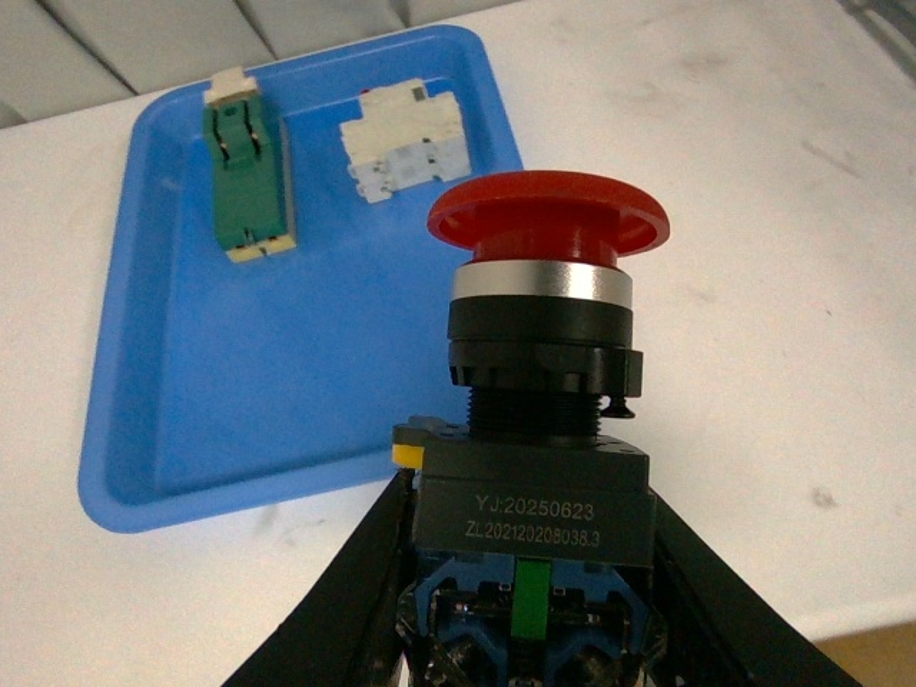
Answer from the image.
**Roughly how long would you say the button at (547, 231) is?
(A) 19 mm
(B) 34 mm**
B

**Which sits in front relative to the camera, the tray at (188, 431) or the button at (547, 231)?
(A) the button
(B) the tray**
A

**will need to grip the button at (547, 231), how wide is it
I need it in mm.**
12 mm

